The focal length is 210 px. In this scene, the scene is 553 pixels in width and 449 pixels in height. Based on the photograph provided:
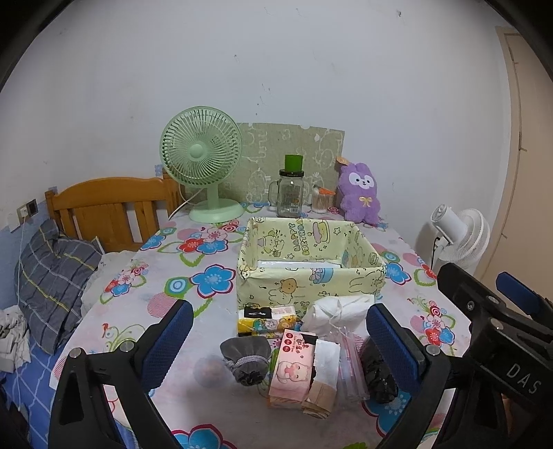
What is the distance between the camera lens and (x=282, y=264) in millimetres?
400

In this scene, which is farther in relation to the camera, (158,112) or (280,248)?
(158,112)

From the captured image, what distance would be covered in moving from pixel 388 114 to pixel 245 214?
2.074ft

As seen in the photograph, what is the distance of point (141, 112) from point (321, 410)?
0.939 meters

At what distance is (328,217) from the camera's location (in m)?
0.660

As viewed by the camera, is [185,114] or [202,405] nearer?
[202,405]

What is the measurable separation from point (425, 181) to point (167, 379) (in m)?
1.014

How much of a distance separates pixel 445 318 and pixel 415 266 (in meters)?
0.176

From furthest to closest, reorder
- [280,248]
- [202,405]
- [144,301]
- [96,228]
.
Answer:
[96,228] > [280,248] > [144,301] > [202,405]

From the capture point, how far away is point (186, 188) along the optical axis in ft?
2.357

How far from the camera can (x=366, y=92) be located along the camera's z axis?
1.851 feet

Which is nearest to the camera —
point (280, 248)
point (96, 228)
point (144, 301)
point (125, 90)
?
point (144, 301)

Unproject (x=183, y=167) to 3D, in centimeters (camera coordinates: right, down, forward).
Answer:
(-23.7, -18.4, 47.0)

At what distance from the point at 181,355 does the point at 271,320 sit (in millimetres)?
130

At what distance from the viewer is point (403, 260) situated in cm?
45.4

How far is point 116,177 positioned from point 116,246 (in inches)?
12.86

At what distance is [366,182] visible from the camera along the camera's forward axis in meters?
0.633

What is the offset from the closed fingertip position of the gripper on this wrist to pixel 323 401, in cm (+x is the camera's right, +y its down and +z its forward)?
(4.2, 11.5, 2.4)

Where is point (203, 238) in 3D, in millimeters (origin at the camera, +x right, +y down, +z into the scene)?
(-188, -7, 506)

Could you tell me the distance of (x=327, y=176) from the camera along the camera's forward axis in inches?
28.31

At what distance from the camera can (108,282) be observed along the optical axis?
0.435m

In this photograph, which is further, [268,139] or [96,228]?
[96,228]

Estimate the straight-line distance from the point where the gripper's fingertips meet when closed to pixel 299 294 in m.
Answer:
0.133

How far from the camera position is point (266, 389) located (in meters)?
0.201

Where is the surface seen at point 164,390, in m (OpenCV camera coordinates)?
(-0.135, 0.175, 0.178)

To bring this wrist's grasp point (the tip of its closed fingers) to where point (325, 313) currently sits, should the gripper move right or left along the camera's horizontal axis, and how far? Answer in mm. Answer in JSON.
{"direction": "right", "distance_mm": 52}

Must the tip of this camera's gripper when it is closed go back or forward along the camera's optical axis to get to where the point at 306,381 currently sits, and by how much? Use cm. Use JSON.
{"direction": "forward", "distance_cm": 5.4}
